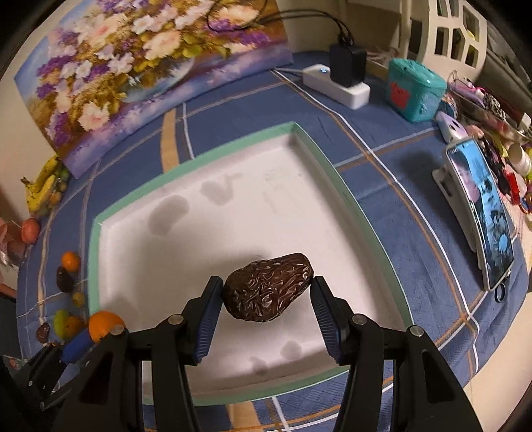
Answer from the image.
Input: Which one is closer up, the power strip @ (335, 86) or the dark brown wrinkled avocado @ (269, 291)? Tell me briefly.
Output: Looks like the dark brown wrinkled avocado.
Input: How wide is the dark brown wrinkled avocado @ (269, 291) where the fingers would close on it? Round it. Tell me briefly.
Output: roughly 3 centimeters
